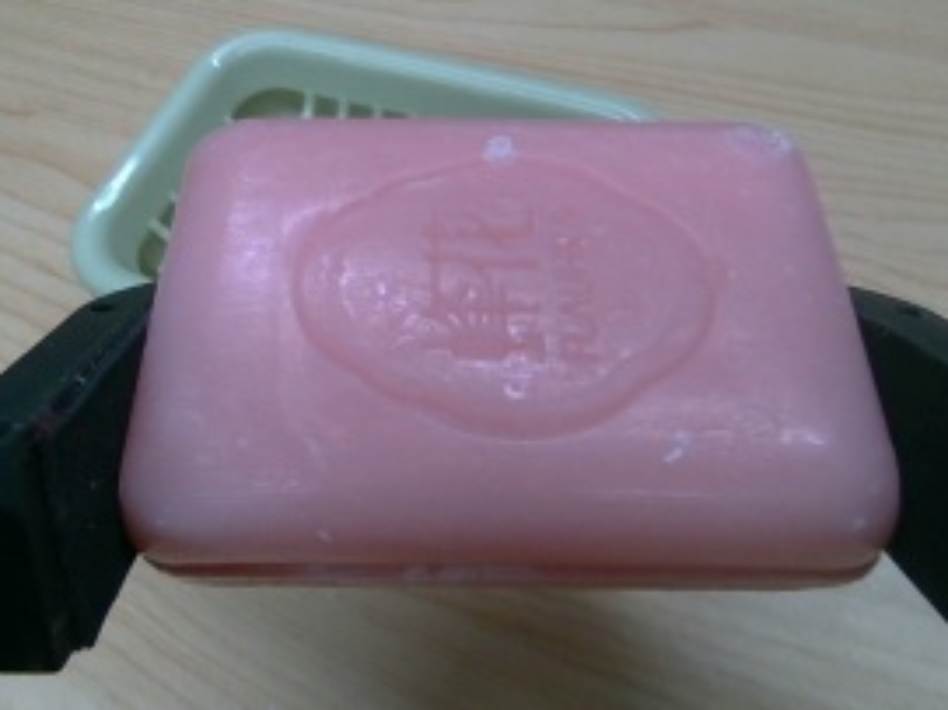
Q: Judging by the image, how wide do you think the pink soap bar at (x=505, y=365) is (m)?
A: 0.051 m.
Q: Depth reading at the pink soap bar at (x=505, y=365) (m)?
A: 0.076 m.
